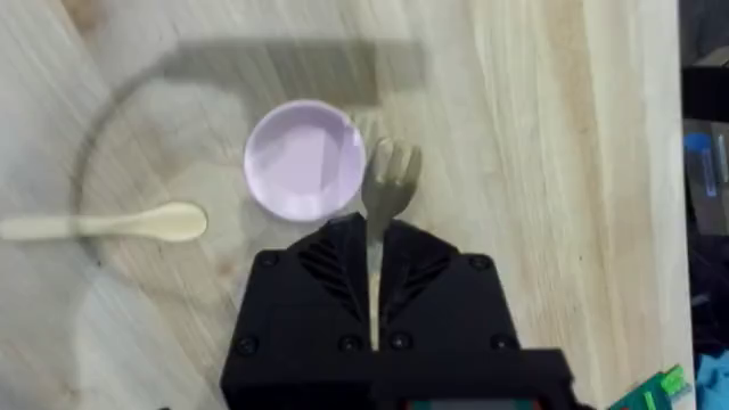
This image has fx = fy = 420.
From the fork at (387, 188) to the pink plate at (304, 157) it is 8.9 cm.
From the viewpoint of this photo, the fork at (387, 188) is 20.9 cm away.
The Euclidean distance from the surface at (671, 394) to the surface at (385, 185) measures 48.7 cm.
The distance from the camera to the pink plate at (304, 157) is 27.7 cm.
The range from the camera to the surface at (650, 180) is 38.0 cm.
